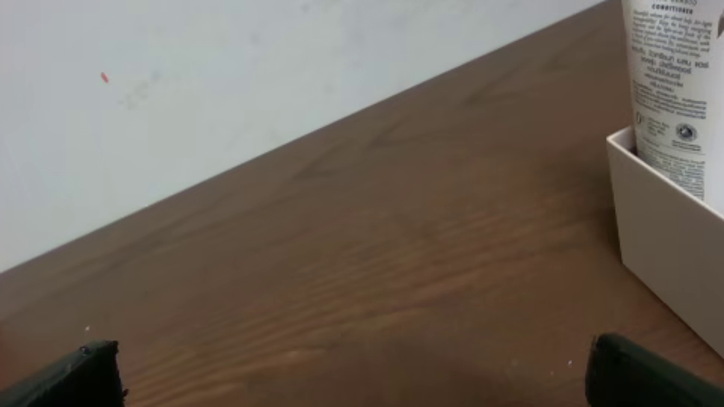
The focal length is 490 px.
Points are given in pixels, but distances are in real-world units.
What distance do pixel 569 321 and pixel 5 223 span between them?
0.677 m

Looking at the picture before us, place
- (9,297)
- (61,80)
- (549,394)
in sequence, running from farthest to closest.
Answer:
(9,297)
(61,80)
(549,394)

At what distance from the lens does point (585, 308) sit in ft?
0.941

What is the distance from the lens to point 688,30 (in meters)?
0.179

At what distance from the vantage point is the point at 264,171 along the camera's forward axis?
59.2cm

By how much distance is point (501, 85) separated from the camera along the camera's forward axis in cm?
53.7

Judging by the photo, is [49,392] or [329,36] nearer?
[49,392]

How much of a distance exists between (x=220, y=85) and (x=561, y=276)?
0.439 meters

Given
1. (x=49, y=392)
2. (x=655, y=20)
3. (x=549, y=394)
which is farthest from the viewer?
(x=549, y=394)

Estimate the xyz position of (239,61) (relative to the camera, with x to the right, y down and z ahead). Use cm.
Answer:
(-14.5, -16.8, 56.6)

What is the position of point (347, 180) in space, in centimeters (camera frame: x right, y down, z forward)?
(-1.5, -2.4, 50.3)

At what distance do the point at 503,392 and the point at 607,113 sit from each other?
0.275 meters

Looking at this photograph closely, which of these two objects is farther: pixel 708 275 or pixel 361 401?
pixel 361 401

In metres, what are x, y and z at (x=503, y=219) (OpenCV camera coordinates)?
(0.105, 0.012, 0.371)

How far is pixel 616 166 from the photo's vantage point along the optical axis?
0.249 metres

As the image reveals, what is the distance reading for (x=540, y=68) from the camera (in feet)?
1.751

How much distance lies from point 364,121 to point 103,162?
33.2cm

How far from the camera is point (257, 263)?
449 millimetres

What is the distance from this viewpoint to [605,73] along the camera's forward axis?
0.478 m

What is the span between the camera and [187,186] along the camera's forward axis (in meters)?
0.640

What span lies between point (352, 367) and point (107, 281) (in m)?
0.345

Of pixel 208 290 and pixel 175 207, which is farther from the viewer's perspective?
pixel 175 207

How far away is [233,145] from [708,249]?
0.525 metres
